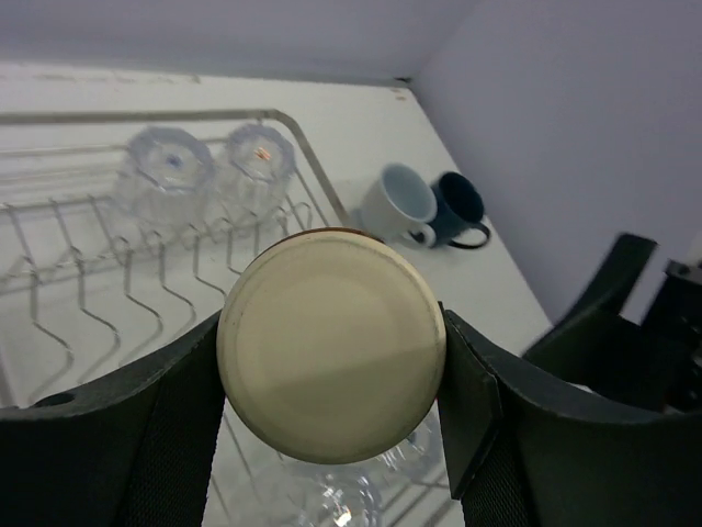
| estimated depth of point column 433, row 260 | 25.6 inches |
| depth diff point column 190, row 272 - point column 272, row 294 | 12.6 inches |
| depth diff point column 55, row 93 - point column 626, row 257 | 6.7 inches |
| nearer the camera, point column 270, row 200 or point column 532, row 497 | point column 532, row 497 |
| Euclidean point column 626, row 257–point column 55, row 93 | 21.2 inches |
